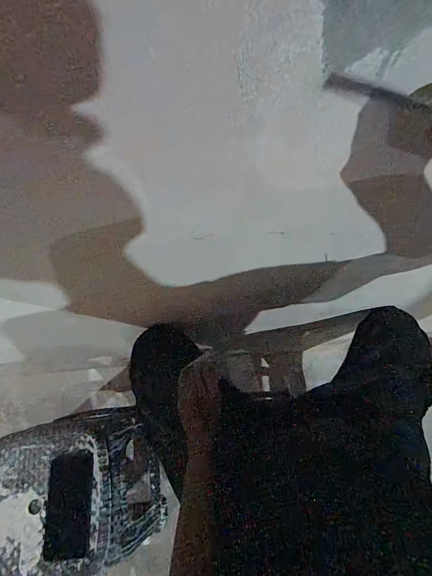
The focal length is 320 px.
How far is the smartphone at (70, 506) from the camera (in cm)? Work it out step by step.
Opposite edges: (72, 451), (65, 560)
True size across the view ≈ 21.2 cm
Apparent size = √((72 − 65)² + (560 − 451)²) = 109 px
Distance = focal length × true size / apparent size = 320 × 21.2 / 109 = 62.2 cm
